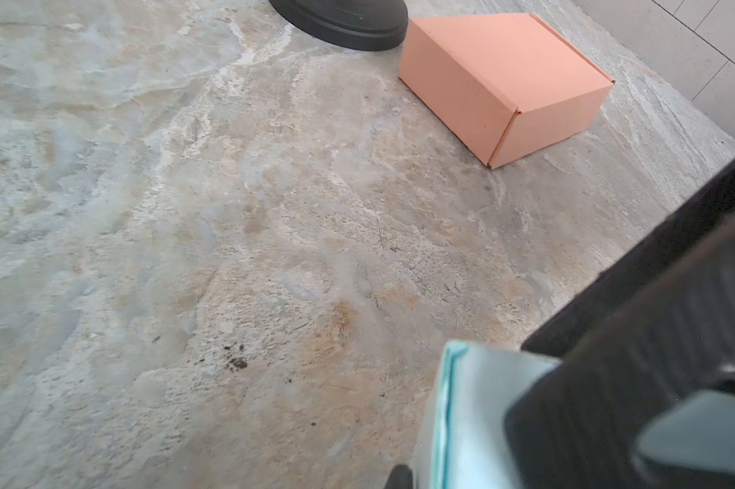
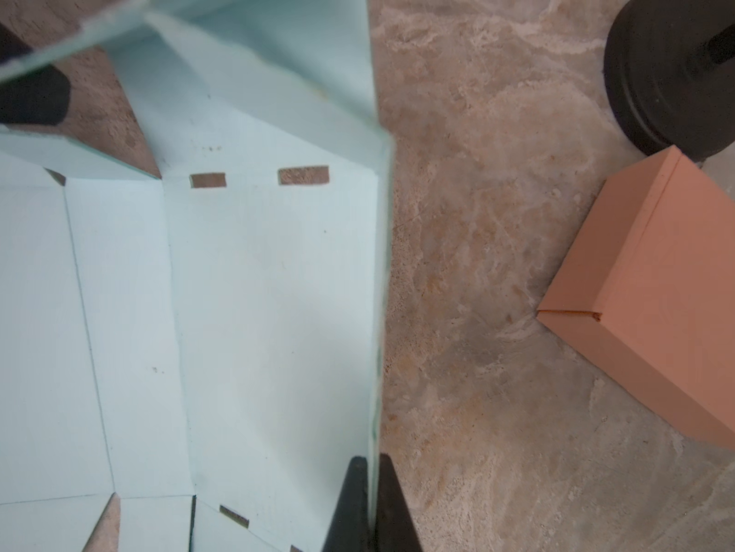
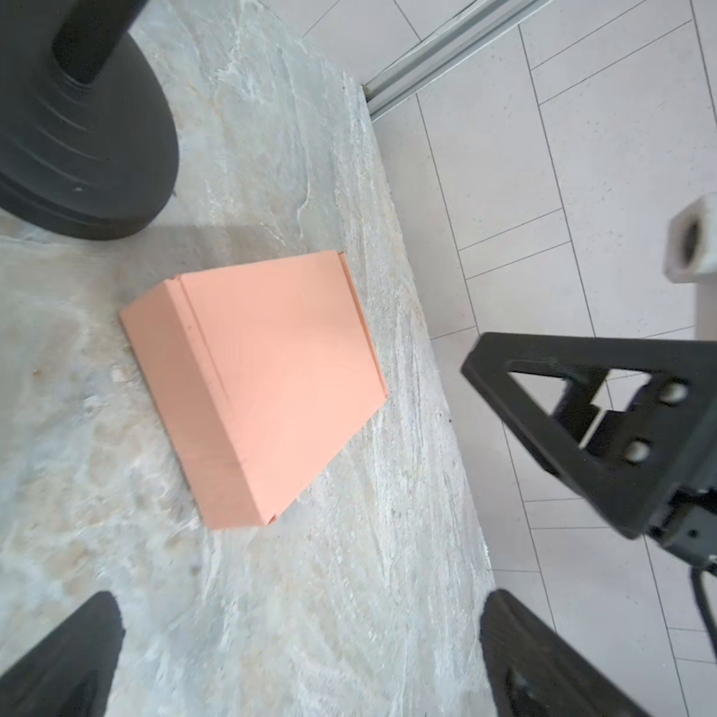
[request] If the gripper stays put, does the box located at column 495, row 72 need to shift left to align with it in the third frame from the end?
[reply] Yes
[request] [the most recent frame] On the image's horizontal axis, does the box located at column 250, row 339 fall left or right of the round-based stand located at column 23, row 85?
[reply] Right
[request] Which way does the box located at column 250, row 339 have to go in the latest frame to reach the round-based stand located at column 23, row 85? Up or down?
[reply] Up
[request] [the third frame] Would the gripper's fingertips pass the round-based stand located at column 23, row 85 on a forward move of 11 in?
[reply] Yes
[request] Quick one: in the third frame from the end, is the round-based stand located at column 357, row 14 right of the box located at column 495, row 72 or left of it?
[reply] Left
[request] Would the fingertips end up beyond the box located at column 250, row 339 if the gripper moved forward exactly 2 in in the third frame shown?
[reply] No
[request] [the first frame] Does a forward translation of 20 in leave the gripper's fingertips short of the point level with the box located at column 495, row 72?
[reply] No
